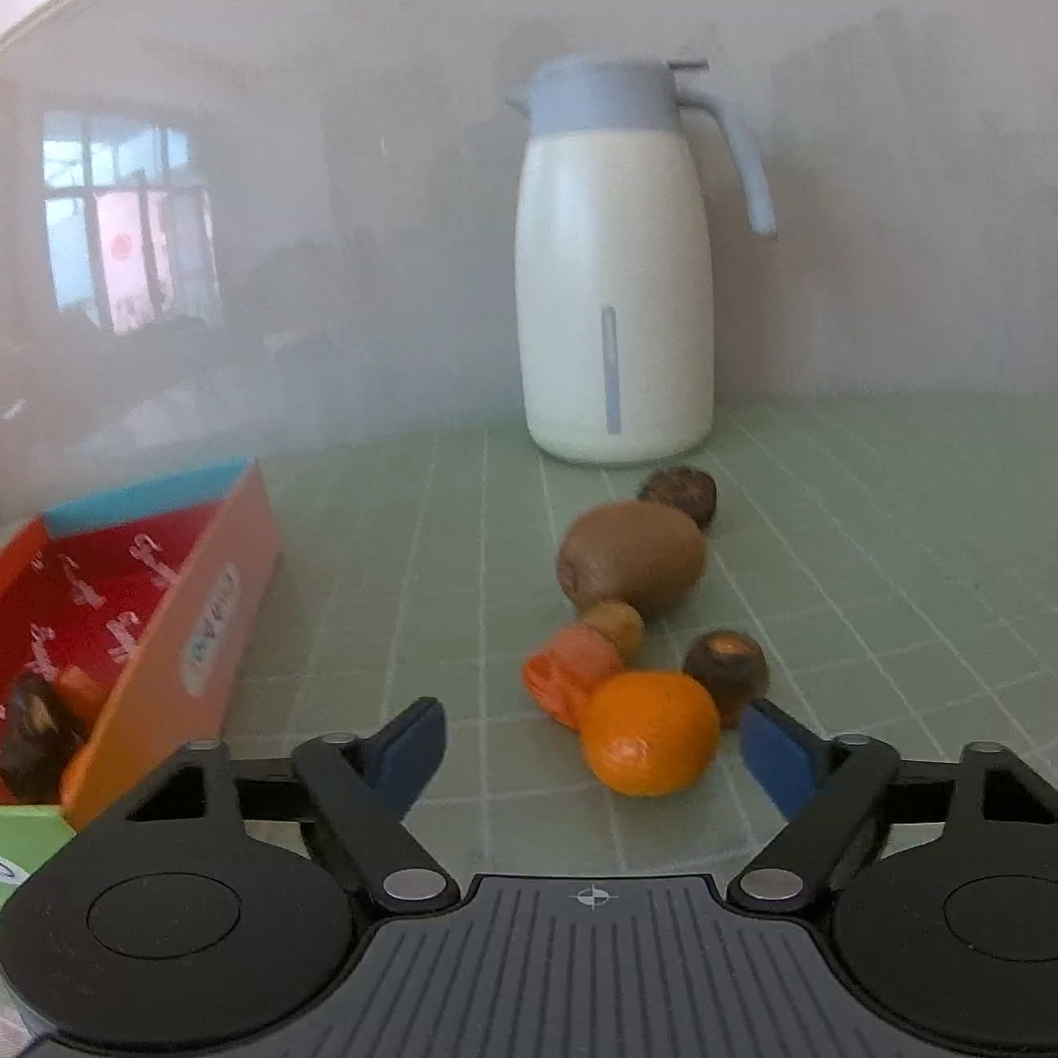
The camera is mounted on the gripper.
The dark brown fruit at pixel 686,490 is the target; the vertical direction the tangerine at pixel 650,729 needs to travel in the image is up.
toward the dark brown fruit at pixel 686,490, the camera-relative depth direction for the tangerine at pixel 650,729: farther
